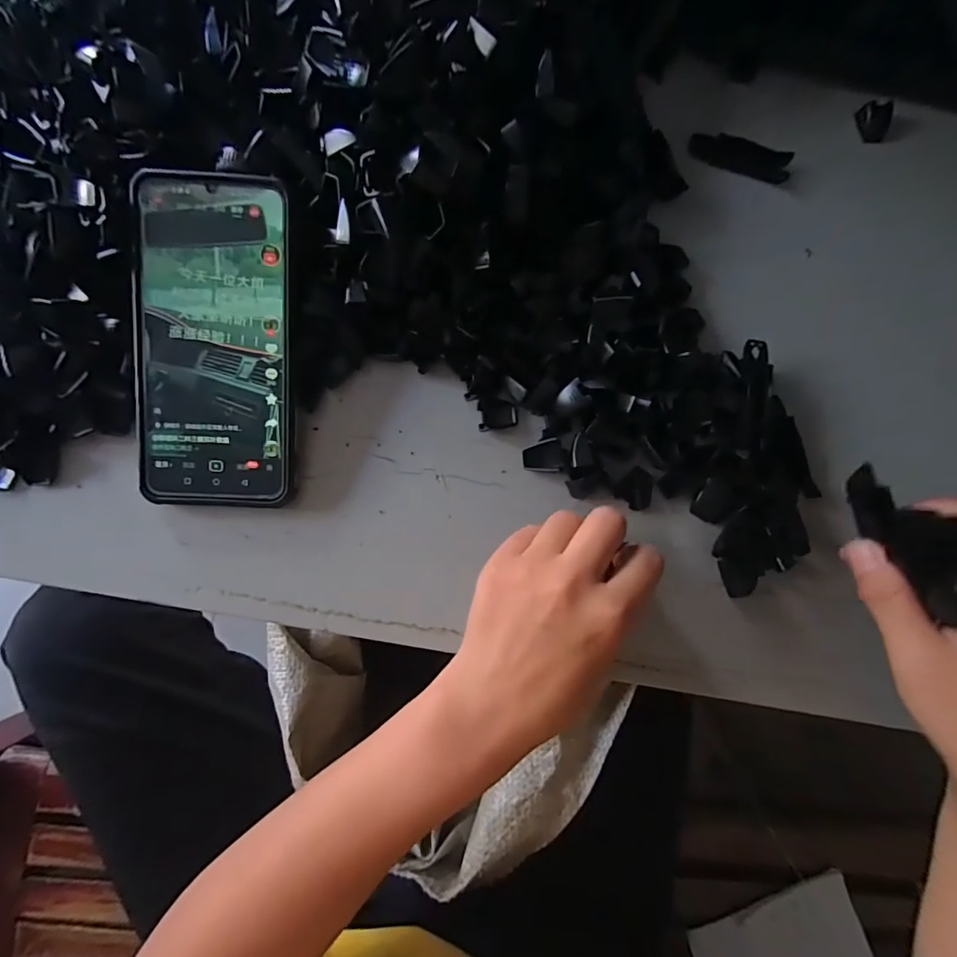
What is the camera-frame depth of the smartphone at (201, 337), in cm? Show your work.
Opposite edges: (210, 173), (216, 505)
Actual span across the line of sight ≈ 17.5 cm
Span in the image = √((216 − 210)² + (505 − 173)²) = 332 px
Focal length ≈ 480 px
Depth = focal length × actual span ÷ span in the image = 480 × 17.5 ÷ 332 = 25.3 cm
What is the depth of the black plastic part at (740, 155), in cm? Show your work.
Opposite edges: (688, 142), (789, 172)
Actual span across the line of sight ≈ 6.9 cm
Span in the image = √((789 − 688)² + (172 − 142)²) = 105 px
Depth = focal length × actual span ÷ span in the image = 480 × 6.9 ÷ 105 = 31.5 cm
